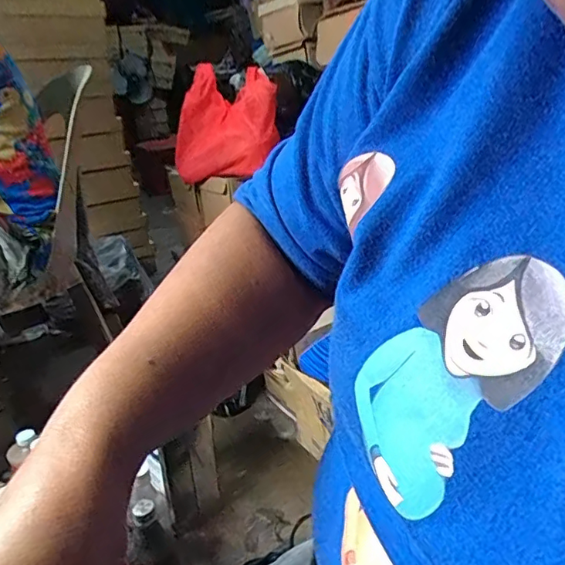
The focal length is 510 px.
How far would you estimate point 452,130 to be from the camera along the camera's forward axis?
19.4cm

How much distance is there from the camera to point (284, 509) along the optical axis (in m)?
0.93

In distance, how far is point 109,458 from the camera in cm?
22.8

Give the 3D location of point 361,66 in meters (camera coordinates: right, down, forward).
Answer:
(0.037, -0.101, 0.240)

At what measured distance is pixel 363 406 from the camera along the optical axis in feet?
0.60

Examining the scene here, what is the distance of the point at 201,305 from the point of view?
0.29 metres

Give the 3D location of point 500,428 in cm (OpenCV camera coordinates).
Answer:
(6.3, 4.2, 14.8)

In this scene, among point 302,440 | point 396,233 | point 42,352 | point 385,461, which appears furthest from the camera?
point 42,352

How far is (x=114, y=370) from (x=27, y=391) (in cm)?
125.9

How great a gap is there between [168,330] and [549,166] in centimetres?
19.2

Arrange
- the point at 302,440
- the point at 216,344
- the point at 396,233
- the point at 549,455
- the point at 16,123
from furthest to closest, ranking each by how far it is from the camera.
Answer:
the point at 302,440
the point at 16,123
the point at 216,344
the point at 396,233
the point at 549,455

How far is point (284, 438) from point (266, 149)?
2.077 feet

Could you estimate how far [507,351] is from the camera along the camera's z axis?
0.506 ft

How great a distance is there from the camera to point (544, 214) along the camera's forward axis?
0.16 meters

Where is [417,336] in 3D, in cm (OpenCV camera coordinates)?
(4.5, 1.8, 17.1)

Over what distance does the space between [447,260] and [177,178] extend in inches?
49.58

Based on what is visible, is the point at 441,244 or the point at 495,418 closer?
the point at 495,418

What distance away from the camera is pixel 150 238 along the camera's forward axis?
193.7cm

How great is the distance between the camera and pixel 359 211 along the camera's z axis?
0.21 meters

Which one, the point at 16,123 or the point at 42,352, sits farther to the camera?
the point at 42,352

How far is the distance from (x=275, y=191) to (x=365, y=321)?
0.14 meters

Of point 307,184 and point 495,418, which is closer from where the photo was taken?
point 495,418

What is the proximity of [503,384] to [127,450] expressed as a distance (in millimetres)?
167
